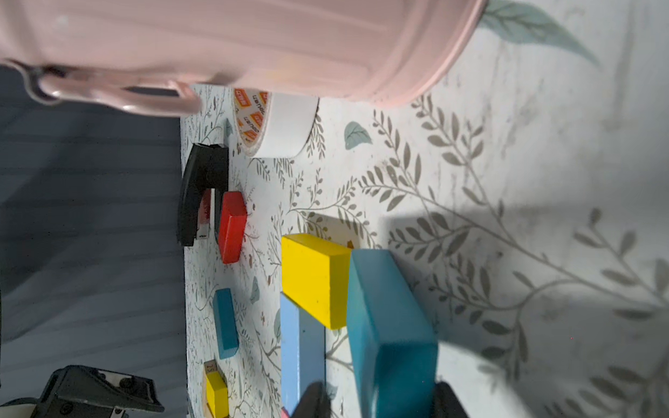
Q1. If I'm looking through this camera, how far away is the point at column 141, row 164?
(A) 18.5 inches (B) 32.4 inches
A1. (B)

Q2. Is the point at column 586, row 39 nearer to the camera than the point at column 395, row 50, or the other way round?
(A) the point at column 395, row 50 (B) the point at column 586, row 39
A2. (B)

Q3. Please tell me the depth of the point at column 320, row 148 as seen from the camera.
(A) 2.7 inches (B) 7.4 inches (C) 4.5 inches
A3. (B)

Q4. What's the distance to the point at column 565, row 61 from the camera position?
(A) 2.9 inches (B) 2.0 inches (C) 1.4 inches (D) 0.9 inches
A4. (A)

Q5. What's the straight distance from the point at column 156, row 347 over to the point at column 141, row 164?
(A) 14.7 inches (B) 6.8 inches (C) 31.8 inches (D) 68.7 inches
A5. (A)

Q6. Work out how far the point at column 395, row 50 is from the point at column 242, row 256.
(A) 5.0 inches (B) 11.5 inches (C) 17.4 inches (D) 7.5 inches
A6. (B)

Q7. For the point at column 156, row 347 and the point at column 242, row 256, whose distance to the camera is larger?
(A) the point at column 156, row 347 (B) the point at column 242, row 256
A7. (A)

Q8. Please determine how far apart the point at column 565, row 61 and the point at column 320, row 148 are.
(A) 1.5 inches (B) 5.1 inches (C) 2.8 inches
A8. (B)

